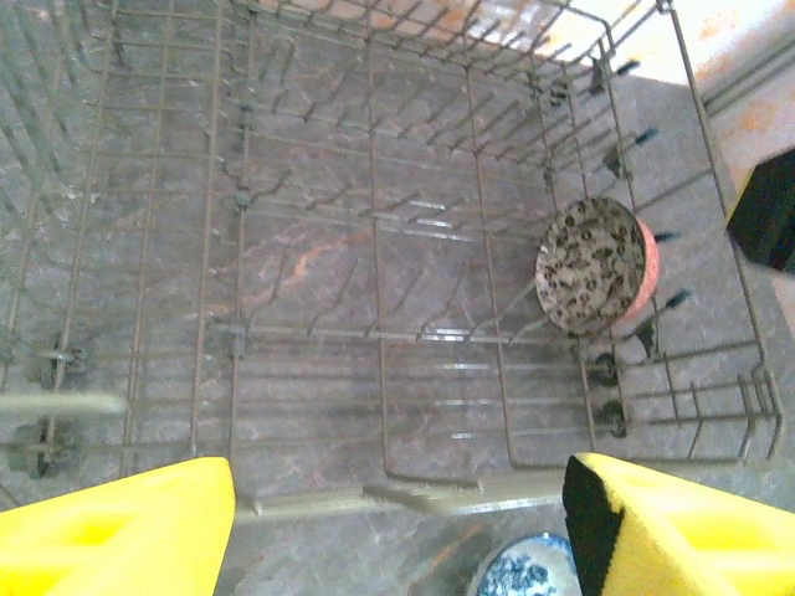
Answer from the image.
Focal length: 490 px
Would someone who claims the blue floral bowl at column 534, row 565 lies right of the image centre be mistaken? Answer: no
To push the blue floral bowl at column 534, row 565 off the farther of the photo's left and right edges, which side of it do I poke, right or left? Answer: right
